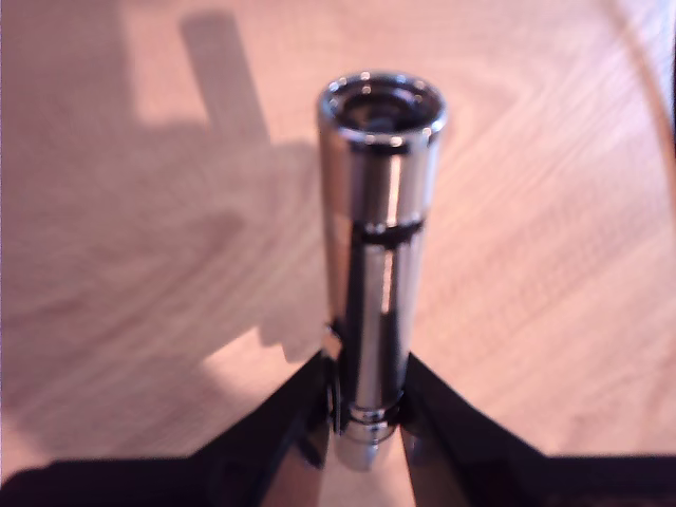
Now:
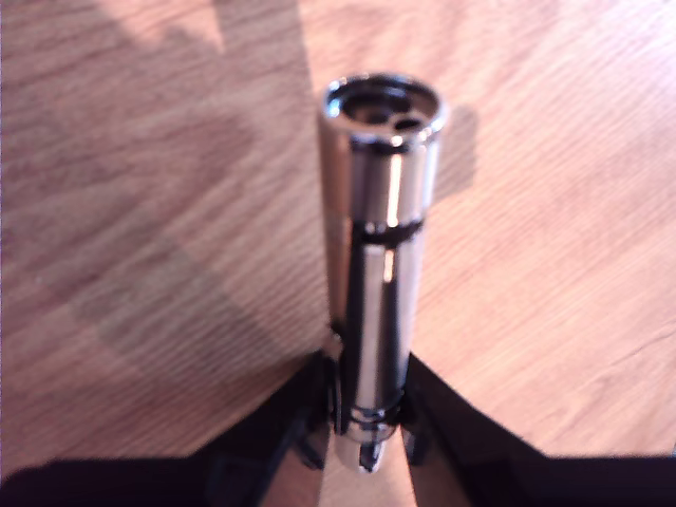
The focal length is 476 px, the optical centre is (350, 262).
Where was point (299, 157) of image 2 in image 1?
[247, 240]
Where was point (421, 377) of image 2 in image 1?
on the gripper
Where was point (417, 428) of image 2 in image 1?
on the gripper
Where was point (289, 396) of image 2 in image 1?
on the gripper
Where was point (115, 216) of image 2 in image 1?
[124, 286]
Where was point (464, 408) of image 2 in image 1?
on the gripper
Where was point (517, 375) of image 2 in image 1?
hidden
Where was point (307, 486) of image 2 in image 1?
on the gripper
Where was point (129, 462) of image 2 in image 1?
on the gripper
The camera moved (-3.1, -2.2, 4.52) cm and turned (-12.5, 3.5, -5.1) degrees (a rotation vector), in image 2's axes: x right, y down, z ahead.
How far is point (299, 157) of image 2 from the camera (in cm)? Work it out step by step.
In image 1: (247, 240)
Lens distortion: small
With the camera's turn undone = (247, 240) rotated by (12.5, -3.5, 5.1) degrees = (219, 121)
Disparity in x = 219 - 299 = -80 px
Pixels from centre = 219 - 350 = -131 px
Depth = (focal length * move right - pixels from centre * move ahead) / disparity = (476 * (-3.1) - (-131) * 4.52) / (-80) = (-1475.6 - (-592.12)) / (-80) = -883.48 / (-80) = 11.0 cm
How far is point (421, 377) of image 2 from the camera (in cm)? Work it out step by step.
In image 1: it moves with the camera, so can't triangulate
Depth by eye: about 11.0 cm
